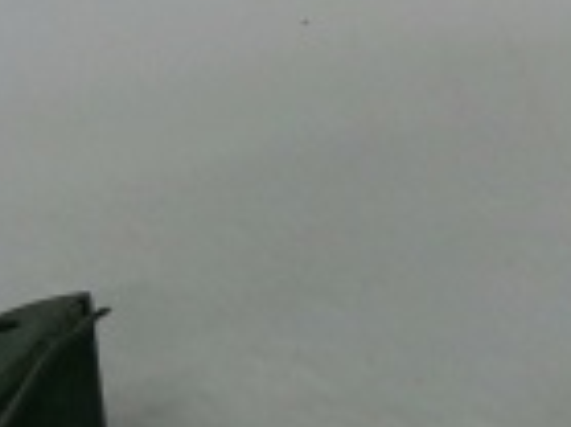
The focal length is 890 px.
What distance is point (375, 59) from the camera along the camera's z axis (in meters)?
0.13

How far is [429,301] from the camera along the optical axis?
0.364ft

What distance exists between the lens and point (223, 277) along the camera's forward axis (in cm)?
11.5

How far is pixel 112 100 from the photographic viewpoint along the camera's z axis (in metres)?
0.13

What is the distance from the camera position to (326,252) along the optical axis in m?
0.12

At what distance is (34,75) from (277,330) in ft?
0.18

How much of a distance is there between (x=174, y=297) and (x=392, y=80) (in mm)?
45

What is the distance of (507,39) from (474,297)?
4.4cm

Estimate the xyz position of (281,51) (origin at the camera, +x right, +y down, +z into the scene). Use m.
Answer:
(0.000, -0.024, 0.135)

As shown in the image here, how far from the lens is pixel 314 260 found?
4.55 inches

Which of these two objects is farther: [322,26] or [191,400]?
[322,26]

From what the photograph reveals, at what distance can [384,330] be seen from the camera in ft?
0.36

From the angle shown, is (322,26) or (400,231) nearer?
(400,231)

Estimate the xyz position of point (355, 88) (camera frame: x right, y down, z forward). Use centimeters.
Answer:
(1.0, -1.8, 13.1)

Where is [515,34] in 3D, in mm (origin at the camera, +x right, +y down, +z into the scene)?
(35, -27, 134)

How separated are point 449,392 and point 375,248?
22 millimetres

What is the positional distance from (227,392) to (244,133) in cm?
3.9

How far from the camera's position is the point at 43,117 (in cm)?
13.2

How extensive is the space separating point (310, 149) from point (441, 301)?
0.096ft

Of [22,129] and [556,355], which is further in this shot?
[22,129]

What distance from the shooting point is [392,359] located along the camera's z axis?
10.7 centimetres
